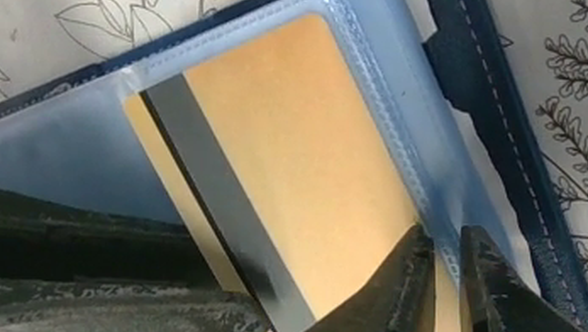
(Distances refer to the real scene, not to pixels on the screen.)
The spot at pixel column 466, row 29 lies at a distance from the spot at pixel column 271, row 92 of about 1.7 inches.
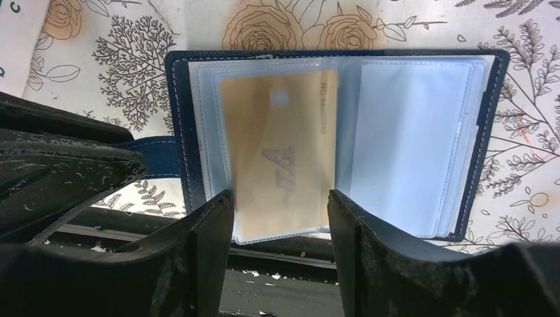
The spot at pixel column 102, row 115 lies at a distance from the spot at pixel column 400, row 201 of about 6.8 inches.
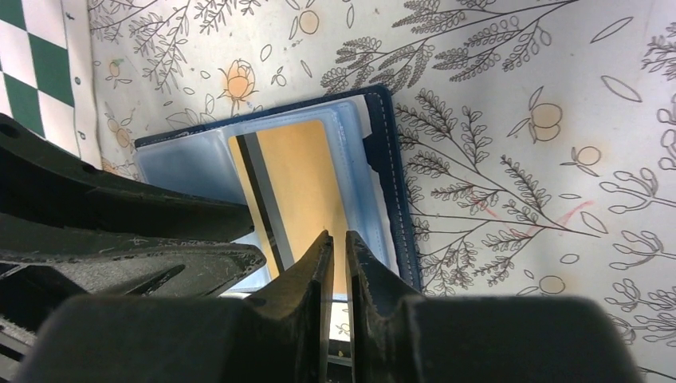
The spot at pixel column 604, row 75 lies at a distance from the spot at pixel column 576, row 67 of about 0.3 inches.
